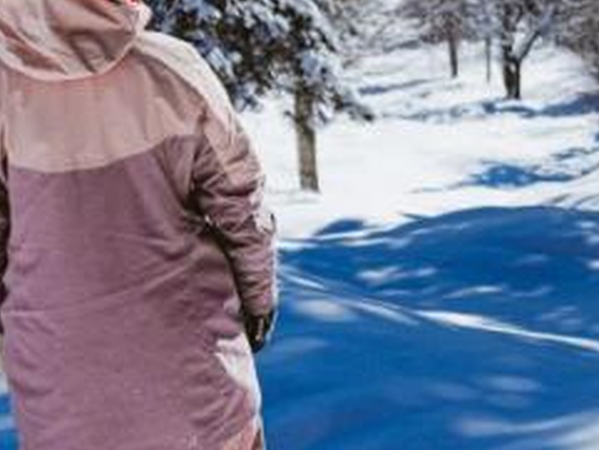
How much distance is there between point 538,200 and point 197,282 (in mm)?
25701

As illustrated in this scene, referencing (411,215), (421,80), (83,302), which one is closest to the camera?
(83,302)

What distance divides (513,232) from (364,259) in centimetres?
166

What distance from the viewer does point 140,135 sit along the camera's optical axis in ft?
10.1

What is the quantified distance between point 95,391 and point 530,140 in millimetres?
39596

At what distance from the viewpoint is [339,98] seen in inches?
692

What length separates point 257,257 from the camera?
321cm

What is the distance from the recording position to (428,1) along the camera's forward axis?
51.4 metres

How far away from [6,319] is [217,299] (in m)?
0.51

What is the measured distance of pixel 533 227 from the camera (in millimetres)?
13979

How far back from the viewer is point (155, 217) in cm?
311

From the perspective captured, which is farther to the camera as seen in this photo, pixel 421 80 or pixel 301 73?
pixel 421 80

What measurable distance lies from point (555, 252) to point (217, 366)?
34.1 ft

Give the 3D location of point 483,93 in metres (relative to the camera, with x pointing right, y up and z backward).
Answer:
(7.75, 5.54, -56.44)

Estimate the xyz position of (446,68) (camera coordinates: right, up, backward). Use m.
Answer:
(7.06, 7.48, -64.58)

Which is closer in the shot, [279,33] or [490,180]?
[279,33]

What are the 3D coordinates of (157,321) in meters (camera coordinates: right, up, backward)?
(-0.32, -0.22, -3.11)

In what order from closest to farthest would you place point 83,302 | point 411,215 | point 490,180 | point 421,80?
point 83,302
point 411,215
point 490,180
point 421,80

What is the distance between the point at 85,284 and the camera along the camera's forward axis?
3092mm

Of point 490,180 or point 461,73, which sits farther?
point 461,73

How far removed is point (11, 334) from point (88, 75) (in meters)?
0.67

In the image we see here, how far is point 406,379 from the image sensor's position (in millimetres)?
6352

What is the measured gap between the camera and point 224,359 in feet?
10.4
